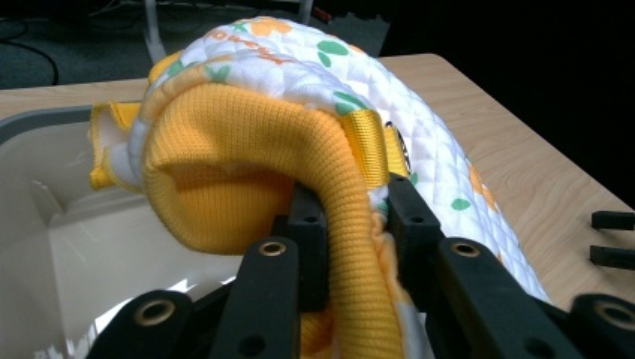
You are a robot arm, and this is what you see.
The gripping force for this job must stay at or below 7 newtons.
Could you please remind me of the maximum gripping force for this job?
The maximum gripping force is 7 newtons.
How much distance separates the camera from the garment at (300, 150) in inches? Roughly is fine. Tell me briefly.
I'd say 3 inches.
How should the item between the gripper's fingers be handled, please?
Gently, without pulling or snagging it.
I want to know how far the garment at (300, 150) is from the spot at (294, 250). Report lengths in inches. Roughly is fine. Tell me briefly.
The distance is about 1 inch.
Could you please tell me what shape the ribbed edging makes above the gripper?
It bends over in a curved arch, like an upside-down U.
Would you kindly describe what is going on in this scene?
A black gripper is at a piece of quilted white fabric with orange and green printed shapes and yellow-orange ribbed edging. The fabric is over a light wood-look table, with a pale plastic bin to the left. Some dark cables are visible on the floor in the background.
